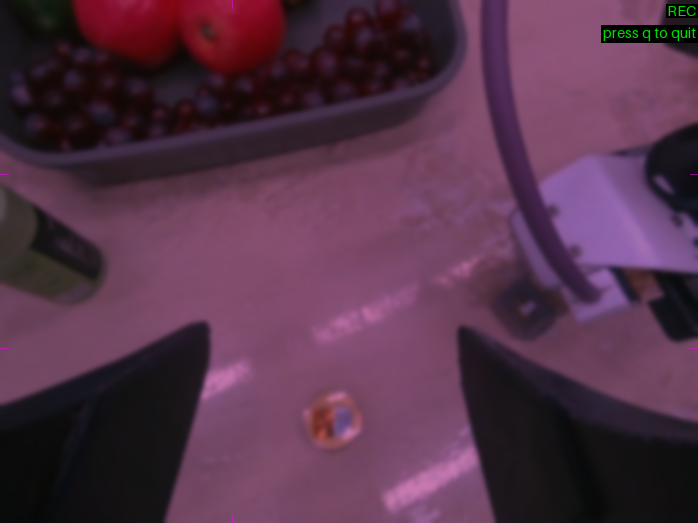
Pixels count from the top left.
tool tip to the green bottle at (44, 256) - 19.9 centimetres
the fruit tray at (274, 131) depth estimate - 29.4 centimetres
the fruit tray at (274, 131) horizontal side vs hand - Left
